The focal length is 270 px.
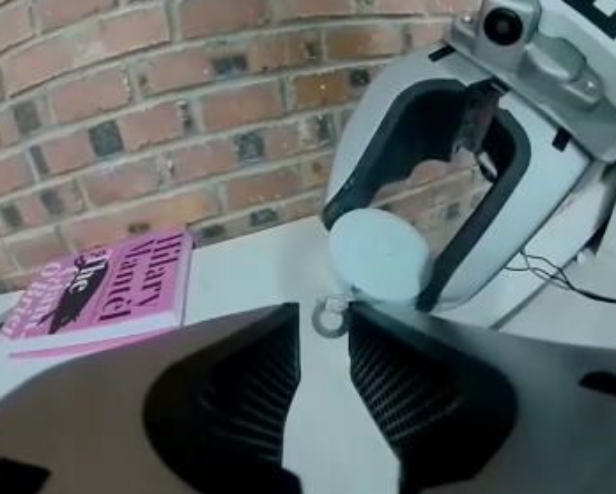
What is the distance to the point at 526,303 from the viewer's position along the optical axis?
31.94 inches

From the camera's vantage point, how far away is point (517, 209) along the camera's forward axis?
8.9cm

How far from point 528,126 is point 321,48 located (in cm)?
29.5

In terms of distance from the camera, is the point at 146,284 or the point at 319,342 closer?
the point at 319,342

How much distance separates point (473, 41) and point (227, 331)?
15.8 centimetres

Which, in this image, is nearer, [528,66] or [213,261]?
[528,66]

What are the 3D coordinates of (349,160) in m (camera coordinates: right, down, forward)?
(0.019, -0.040, 0.118)

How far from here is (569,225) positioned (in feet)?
2.725

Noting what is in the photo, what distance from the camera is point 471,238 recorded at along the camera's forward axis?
0.313ft

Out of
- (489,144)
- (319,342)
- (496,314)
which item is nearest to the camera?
(489,144)

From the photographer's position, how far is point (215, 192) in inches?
13.89

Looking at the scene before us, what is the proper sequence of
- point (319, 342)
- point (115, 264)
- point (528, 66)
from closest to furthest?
1. point (528, 66)
2. point (319, 342)
3. point (115, 264)

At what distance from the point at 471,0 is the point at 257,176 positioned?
47.3 centimetres

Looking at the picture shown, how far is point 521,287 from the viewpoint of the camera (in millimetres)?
785

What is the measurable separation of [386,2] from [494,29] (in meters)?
0.309

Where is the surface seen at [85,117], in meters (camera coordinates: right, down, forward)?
(-0.275, -0.138, 0.248)

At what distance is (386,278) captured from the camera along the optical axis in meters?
0.105

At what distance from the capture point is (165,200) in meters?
0.338

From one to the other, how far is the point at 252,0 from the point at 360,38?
154 millimetres

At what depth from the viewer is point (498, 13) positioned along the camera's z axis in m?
0.067

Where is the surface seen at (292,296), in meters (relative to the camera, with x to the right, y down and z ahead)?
(-0.015, 0.050, 0.276)

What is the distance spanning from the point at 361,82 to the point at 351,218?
0.301m
